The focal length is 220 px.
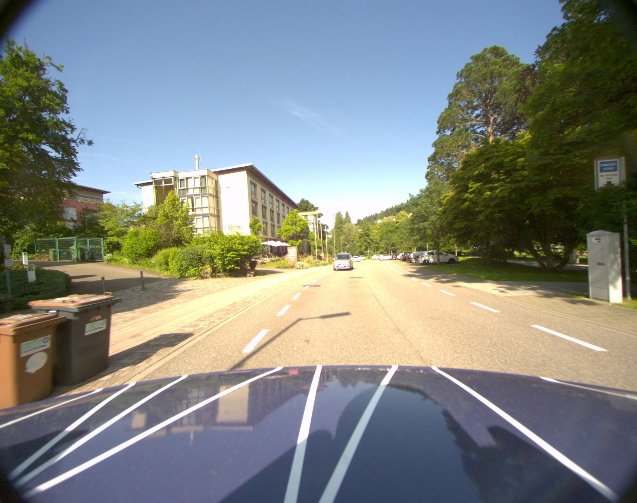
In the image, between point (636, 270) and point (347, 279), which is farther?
point (347, 279)

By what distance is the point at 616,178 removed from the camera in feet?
17.9

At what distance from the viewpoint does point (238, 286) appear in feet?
38.5

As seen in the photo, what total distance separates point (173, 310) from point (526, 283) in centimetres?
1389

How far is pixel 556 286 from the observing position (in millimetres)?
9020

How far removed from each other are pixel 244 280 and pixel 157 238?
31.8ft

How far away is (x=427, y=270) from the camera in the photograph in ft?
60.7

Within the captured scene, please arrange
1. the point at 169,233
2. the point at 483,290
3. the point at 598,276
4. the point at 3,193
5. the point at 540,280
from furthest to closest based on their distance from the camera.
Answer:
the point at 3,193
the point at 169,233
the point at 540,280
the point at 483,290
the point at 598,276

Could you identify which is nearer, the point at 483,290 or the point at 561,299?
the point at 561,299

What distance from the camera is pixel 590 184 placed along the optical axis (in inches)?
259

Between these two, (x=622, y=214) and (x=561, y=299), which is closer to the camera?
(x=622, y=214)

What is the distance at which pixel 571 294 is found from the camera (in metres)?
7.32

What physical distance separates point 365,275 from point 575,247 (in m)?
12.2

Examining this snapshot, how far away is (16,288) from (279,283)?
920cm

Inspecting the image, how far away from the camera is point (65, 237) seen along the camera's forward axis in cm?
2255

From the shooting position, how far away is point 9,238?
10710mm

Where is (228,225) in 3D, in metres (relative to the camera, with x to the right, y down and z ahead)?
(-13.77, -4.39, 33.93)

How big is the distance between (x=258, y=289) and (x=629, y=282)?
12.0m

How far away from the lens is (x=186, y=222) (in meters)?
22.1

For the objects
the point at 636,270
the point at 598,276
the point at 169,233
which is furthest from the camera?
the point at 169,233

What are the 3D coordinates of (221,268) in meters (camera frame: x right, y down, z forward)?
(-6.07, 0.87, 13.77)

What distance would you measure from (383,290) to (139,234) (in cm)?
1869

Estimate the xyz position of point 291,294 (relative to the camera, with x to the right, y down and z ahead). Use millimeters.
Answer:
(-1142, 1637, 9137)
